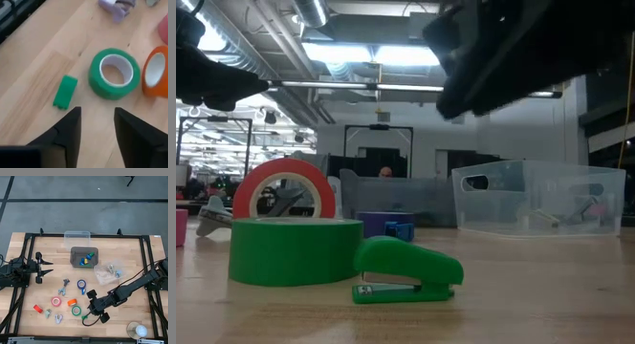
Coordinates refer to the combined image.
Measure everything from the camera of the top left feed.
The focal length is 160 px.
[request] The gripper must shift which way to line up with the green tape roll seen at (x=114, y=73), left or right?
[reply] right
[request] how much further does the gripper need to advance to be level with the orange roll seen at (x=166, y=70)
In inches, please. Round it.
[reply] 3 in
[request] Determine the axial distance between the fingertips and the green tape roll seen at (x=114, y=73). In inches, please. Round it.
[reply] 4 in
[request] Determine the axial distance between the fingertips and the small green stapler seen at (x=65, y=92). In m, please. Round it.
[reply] 0.07 m
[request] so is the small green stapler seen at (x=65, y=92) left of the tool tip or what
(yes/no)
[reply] yes
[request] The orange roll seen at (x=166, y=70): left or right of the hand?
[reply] right
